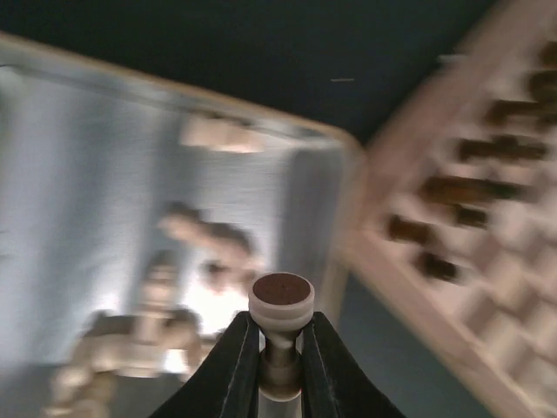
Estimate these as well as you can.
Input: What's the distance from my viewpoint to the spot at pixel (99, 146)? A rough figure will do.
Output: 175 mm
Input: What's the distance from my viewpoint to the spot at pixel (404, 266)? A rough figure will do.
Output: 206 mm
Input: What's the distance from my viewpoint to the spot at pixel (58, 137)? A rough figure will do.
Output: 169 mm
